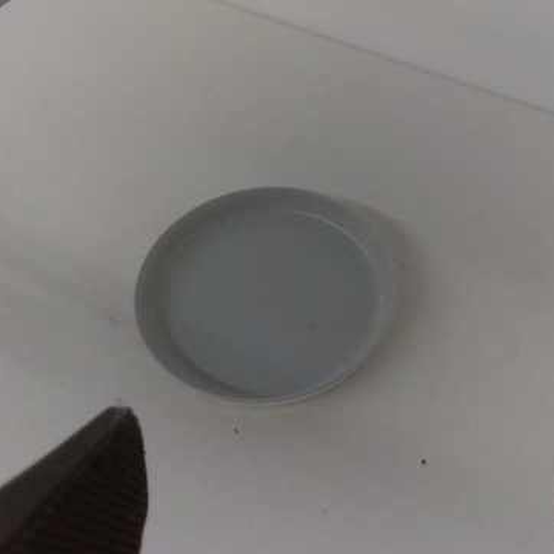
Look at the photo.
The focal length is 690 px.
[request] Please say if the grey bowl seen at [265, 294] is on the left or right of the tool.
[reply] left
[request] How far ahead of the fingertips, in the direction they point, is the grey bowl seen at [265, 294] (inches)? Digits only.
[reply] 14.7
